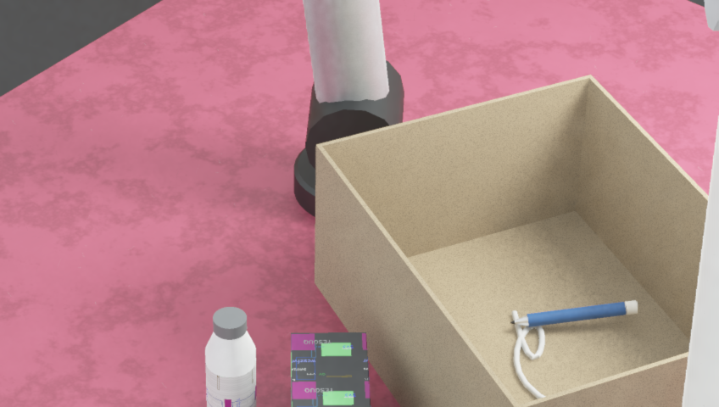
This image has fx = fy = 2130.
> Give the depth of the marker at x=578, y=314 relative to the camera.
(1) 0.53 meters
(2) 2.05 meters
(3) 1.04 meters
(2)
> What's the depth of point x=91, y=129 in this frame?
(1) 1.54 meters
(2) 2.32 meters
(2)
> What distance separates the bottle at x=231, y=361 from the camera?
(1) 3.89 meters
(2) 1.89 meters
(2)
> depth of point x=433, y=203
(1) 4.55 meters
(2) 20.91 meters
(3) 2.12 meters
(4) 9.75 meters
(3)
